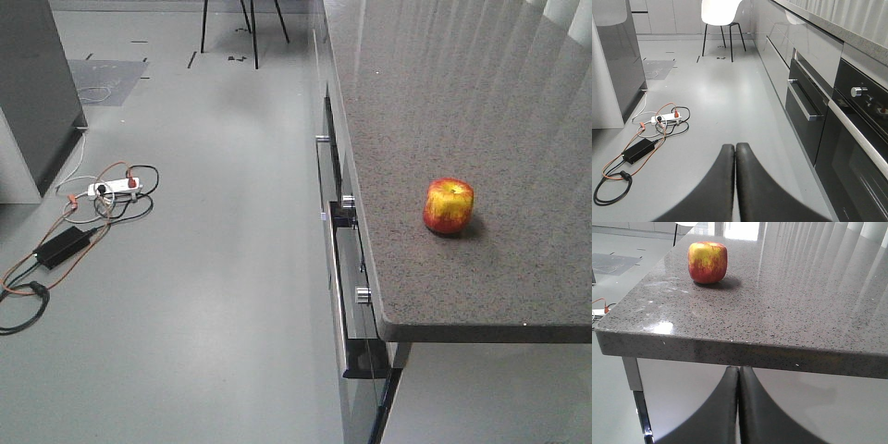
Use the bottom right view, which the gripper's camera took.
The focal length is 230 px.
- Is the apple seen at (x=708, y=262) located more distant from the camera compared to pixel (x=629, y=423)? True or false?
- false
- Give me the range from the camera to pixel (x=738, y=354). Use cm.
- About 28.1 cm from the camera.
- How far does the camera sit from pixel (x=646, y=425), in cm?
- 38.4 cm from the camera.
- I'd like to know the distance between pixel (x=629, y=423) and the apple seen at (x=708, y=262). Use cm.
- Close to 102.2 cm.
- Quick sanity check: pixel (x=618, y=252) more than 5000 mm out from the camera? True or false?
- false
